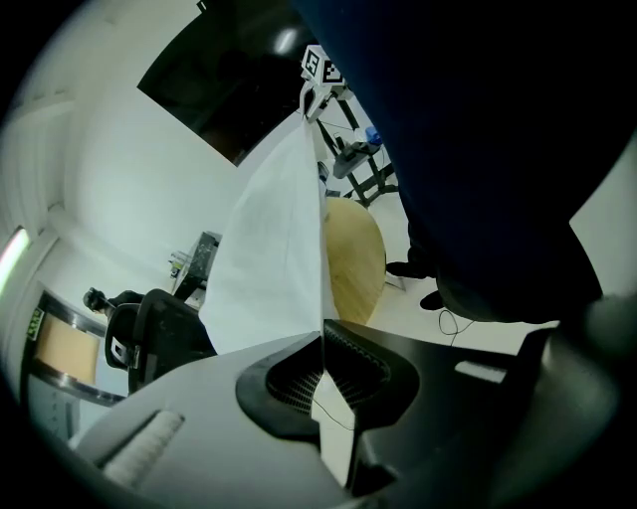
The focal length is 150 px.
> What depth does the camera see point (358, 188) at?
1.100 m.
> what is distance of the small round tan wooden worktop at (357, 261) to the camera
0.311 m.
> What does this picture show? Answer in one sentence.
It is a tilted, wide-angle view from a gripper camera in a white room, with a white-covered surface, a round wooden tabletop, a large black screen and someone in dark clothing close by.
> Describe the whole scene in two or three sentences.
The camera looks past a black and grey gripper into a bright white room, and the view is tilted and curved by a wide-angle lens. A white-covered surface and a rounded tan wooden tabletop are in the middle, with a large black screen above and a marker with black and white patterns near it. A person in dark clothing fills much of the right side, and a black chair and a doorway are on the left.
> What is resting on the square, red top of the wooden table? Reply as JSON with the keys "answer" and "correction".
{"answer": "Nothing is clearly seen resting on it.", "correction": "The wooden tabletop is rounded and light tan, not square and red."}
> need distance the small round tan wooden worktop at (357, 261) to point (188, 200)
1.483 m.
